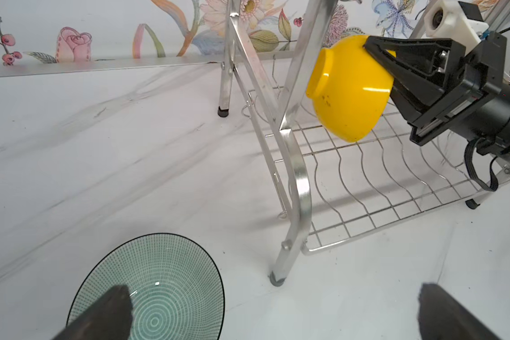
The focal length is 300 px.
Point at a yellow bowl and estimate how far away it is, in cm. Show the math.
Location: (349, 85)
Edges: (315, 110), (383, 68)
Size in the image = sqrt((383 - 315)^2 + (110 - 68)^2) = 80 px
Real size ≈ 7.7 cm
Distance from the camera = focal length * real size / size in the image = 300 * 7.7 / 80 = 28.9 cm
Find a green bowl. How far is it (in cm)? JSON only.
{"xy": [168, 272], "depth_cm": 27.7}
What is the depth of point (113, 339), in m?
0.085
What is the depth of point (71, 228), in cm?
31.1
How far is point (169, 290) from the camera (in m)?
0.279
